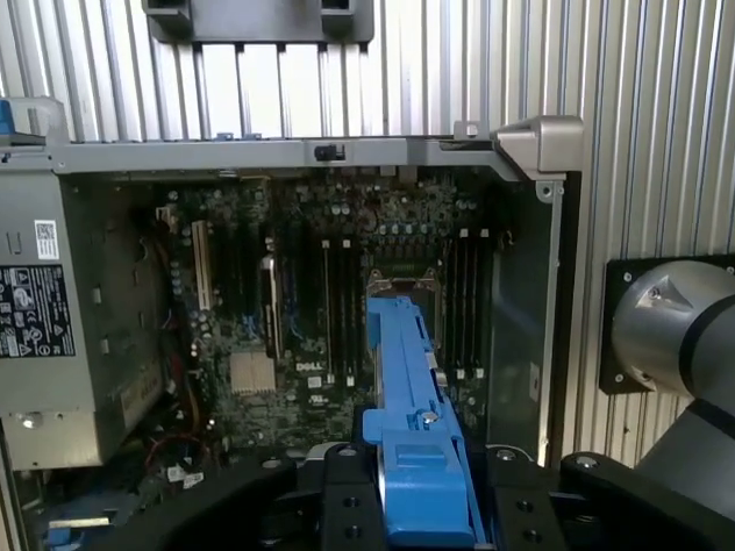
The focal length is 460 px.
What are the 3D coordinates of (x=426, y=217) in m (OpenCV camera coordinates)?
(0.059, -0.057, 0.462)

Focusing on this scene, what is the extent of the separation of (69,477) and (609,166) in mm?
592

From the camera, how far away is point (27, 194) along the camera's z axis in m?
0.293

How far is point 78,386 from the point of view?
0.321 metres

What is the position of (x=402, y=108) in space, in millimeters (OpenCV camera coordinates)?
(35, -166, 458)

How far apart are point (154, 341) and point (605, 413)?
51.8 centimetres

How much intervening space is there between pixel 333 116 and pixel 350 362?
25.0 centimetres

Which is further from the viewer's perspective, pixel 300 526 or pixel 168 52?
pixel 168 52

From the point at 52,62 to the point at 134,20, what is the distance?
0.085 metres

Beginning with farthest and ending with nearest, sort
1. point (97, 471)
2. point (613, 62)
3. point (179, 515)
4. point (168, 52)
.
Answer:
point (613, 62) → point (168, 52) → point (97, 471) → point (179, 515)

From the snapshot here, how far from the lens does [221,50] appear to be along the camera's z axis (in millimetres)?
435

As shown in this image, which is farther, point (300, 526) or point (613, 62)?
point (613, 62)

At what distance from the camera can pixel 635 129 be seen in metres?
0.481

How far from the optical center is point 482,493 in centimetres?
10.6

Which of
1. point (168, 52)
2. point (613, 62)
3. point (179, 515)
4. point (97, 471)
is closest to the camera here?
point (179, 515)

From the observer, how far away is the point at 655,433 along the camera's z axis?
0.565m

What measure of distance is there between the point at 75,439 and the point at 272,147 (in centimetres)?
25.5

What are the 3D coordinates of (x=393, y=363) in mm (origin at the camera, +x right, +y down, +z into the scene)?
(10, 32, 167)

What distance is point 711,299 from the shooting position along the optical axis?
17.13 inches

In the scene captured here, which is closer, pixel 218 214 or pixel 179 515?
pixel 179 515

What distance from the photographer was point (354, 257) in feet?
1.517

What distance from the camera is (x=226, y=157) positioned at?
0.293 metres

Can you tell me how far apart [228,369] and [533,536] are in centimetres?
44.1
